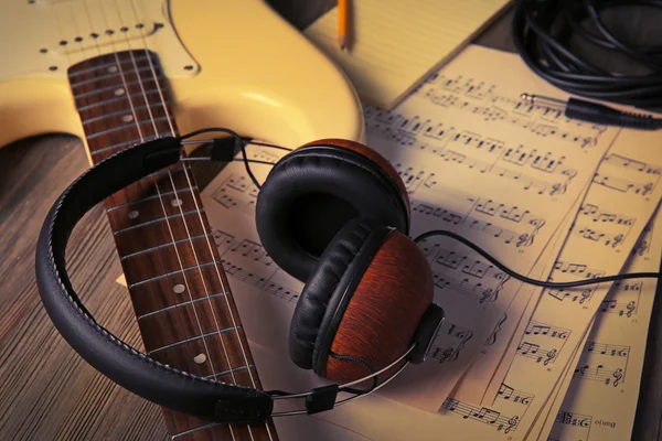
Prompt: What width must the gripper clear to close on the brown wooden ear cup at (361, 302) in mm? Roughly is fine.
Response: 79

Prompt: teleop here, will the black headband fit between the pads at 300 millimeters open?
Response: yes

